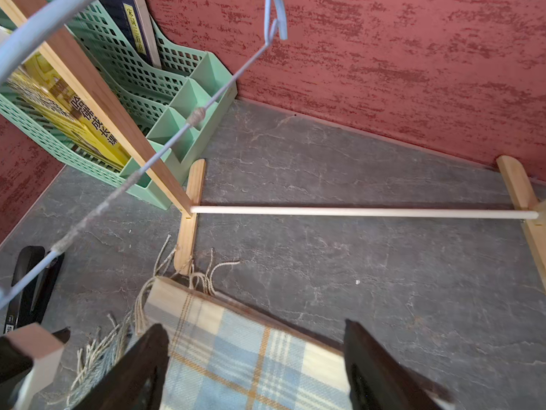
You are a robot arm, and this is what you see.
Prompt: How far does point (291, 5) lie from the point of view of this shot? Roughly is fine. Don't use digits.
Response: four hundred four millimetres

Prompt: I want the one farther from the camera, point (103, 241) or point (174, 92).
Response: point (174, 92)

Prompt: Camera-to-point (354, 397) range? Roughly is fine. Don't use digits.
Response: ninety-one millimetres

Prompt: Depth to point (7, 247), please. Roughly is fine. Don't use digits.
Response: four hundred sixty millimetres

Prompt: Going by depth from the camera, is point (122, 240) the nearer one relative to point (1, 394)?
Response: nope

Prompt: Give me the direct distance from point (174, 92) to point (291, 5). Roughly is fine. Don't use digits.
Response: three hundred ten millimetres

